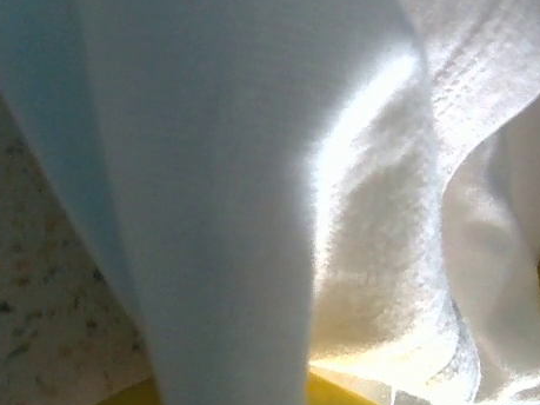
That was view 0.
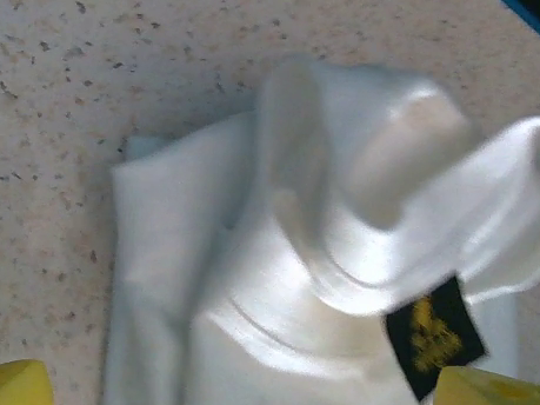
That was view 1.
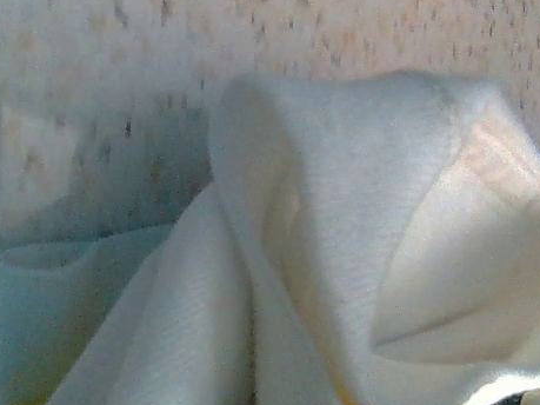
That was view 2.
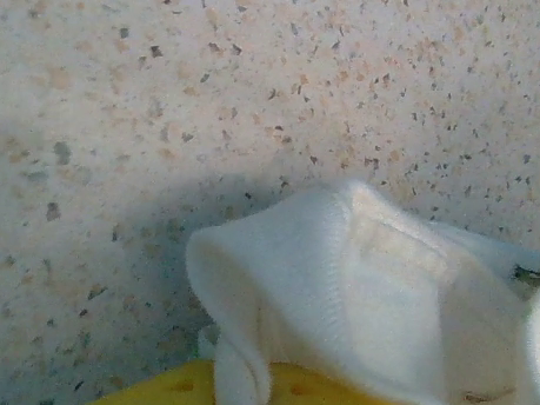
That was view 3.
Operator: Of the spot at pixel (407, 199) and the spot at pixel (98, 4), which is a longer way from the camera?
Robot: The spot at pixel (407, 199) is the farther one.
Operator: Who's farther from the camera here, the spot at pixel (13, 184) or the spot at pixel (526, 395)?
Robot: The farther one is the spot at pixel (526, 395).
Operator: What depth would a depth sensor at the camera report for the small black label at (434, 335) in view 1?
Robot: It's 15.1 cm away.
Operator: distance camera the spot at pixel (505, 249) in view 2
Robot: The depth is 10.6 cm.
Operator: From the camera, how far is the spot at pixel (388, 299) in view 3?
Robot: Maybe 9.9 cm.
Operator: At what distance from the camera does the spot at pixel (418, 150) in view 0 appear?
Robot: 9.4 cm or so.
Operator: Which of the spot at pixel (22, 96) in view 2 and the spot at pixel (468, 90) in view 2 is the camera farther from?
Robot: The spot at pixel (468, 90) in view 2 is further.
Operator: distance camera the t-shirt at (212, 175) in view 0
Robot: That's 7.2 cm.
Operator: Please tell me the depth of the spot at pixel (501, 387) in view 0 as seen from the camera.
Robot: The camera is 13.2 cm from the spot at pixel (501, 387) in view 0.
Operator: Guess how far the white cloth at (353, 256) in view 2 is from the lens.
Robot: Looks like 8.4 cm.
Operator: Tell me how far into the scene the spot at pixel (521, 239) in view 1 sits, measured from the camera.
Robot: That's 17.9 cm.
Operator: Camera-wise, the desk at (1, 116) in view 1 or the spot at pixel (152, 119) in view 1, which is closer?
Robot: Pretty sure it's the desk at (1, 116) in view 1.
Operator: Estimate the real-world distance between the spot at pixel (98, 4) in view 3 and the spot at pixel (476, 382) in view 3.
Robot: Roughly 12.1 cm in a straight line.
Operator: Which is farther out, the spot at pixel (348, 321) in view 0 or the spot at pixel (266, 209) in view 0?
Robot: That would be the spot at pixel (348, 321) in view 0.
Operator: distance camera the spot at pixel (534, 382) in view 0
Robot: I'd say 13.5 cm.
